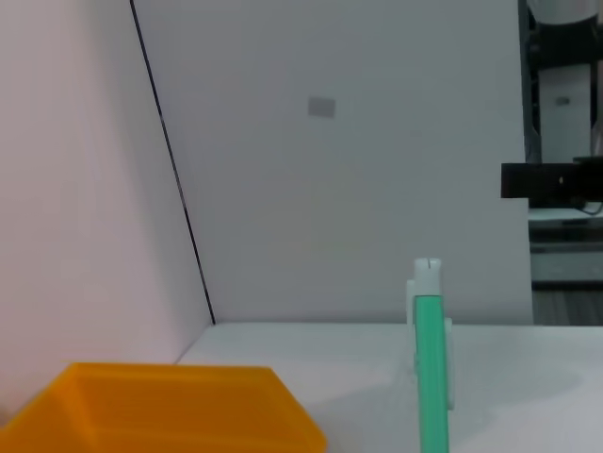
<question>Looking at this photo, what's the depth of pixel x=222, y=302, in cm? Format: JSON</question>
<answer>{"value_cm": 76.5}</answer>
<question>Camera-wise, pixel x=267, y=375 or pixel x=576, y=256, which is closer? Format: JSON</question>
<answer>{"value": "pixel x=267, y=375"}</answer>
<question>How far does the camera sit from pixel x=21, y=414, in cm? Format: JSON</question>
<answer>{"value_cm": 43.7}</answer>
<question>the depth at pixel x=210, y=234, in cm? Format: JSON</question>
<answer>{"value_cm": 73.3}</answer>
<question>Give the depth of pixel x=120, y=389 relative to the camera. Give it in cm. Format: JSON</question>
<answer>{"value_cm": 47.3}</answer>
<question>Quick one: depth of pixel x=281, y=369, in cm? Format: JSON</question>
<answer>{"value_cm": 64.5}</answer>
